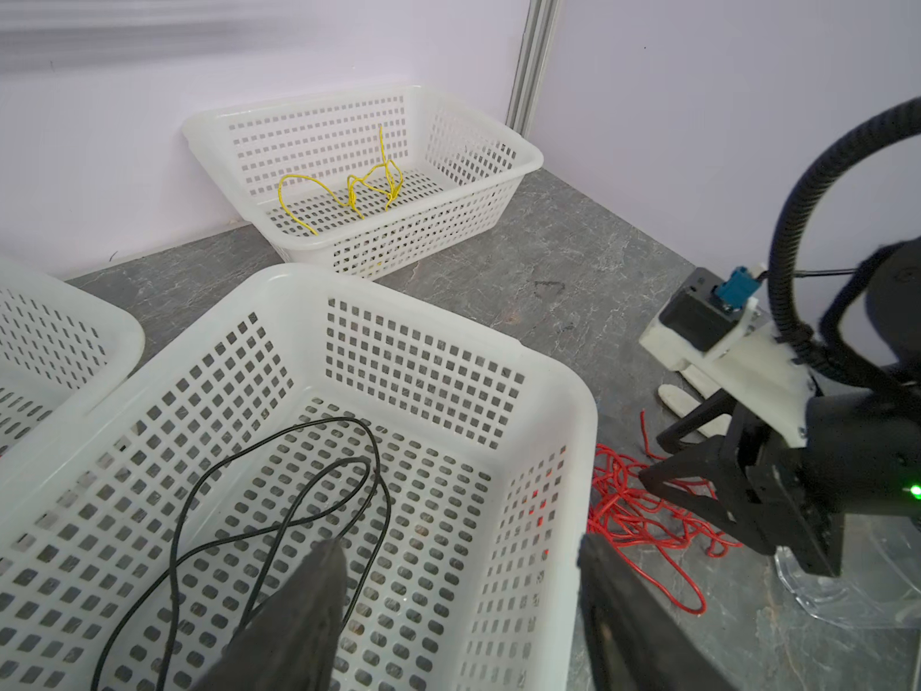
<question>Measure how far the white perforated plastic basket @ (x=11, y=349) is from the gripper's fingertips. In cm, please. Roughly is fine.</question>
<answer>41 centimetres.</answer>
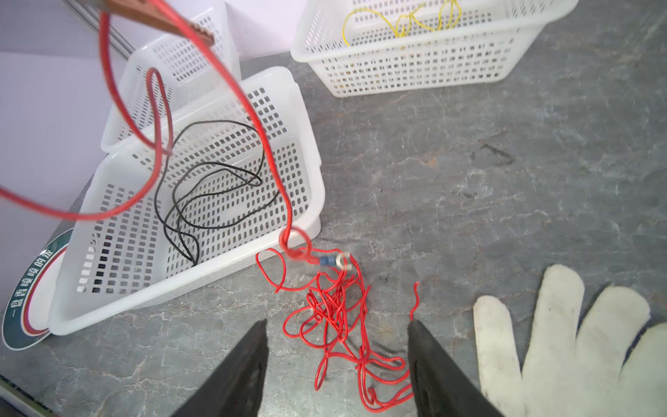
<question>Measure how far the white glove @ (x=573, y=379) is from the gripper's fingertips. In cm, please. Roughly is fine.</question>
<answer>24 centimetres.</answer>
